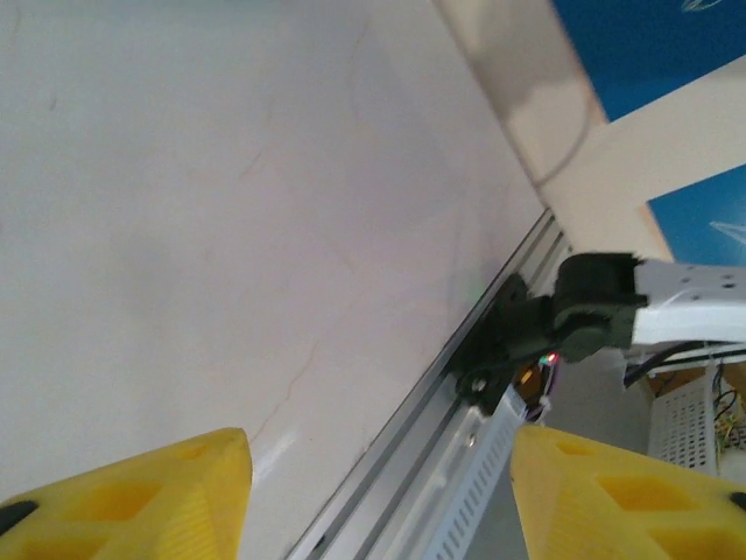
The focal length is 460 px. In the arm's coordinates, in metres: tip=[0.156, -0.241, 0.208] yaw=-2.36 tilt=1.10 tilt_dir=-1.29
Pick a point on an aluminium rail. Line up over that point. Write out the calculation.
Aluminium rail: pixel (466, 443)
Where the gripper would land: (109, 479)
Gap right in the picture: about 0.290 m
Gap up in the picture: about 0.036 m
Picture right, in the arm's axes = (cos(yaw), sin(yaw)) = (cos(-2.36), sin(-2.36)) = (-0.710, -0.704)
Picture up, in the arm's axes = (-sin(yaw), cos(yaw)) = (0.704, -0.710)
Move = gap right * picture right + gap up * picture up = 0.290 * (-0.710, -0.704) + 0.036 * (0.704, -0.710) = (-0.181, -0.230) m
Goal = tip + move = (0.156, -0.241) + (-0.181, -0.230) = (-0.025, -0.471) m
Distance to move = sqrt((-0.181)^2 + (-0.230)^2) = 0.293 m
Lined up before the move (within 0.02 m)? 0.293 >= 0.02, so no
